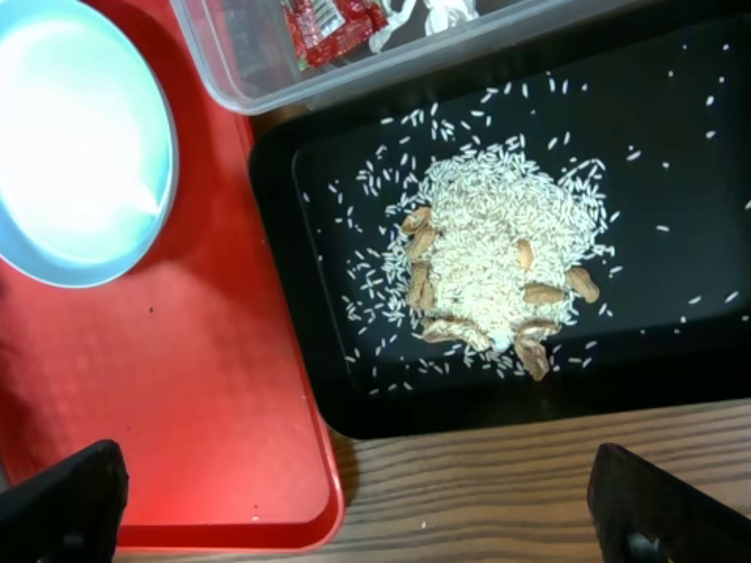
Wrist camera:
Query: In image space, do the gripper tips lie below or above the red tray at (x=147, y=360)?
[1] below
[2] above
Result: 1
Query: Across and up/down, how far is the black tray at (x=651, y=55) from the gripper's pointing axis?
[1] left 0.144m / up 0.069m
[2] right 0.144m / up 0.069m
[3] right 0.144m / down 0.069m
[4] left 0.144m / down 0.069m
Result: 2
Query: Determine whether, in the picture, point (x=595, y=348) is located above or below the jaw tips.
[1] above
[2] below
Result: 1
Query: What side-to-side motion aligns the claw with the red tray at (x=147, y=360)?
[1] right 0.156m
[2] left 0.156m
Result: 2
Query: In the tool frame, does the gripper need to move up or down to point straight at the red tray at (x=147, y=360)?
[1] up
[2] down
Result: 2
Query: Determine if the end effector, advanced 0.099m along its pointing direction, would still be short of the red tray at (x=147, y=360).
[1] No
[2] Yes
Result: 2
